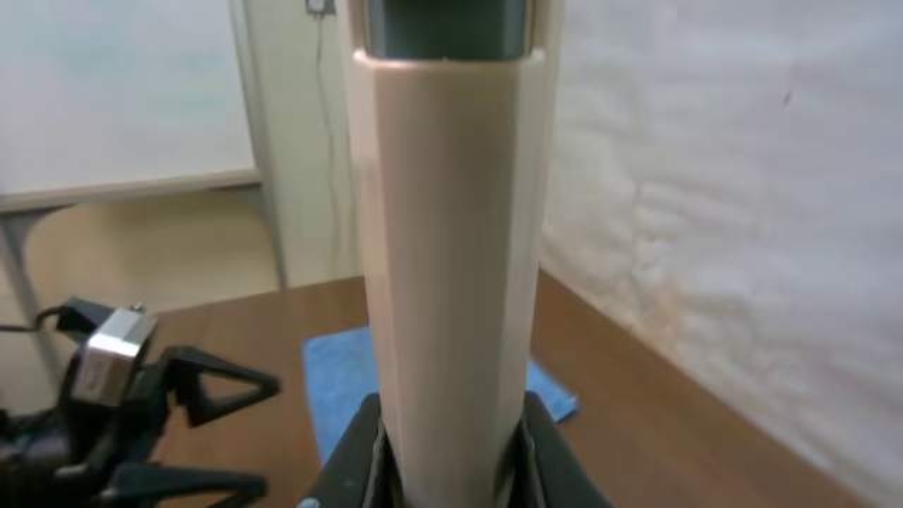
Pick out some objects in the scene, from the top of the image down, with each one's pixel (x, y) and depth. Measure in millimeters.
whiteboard: [93, 92]; 1150 mm
blue cloth: [340, 369]; 661 mm

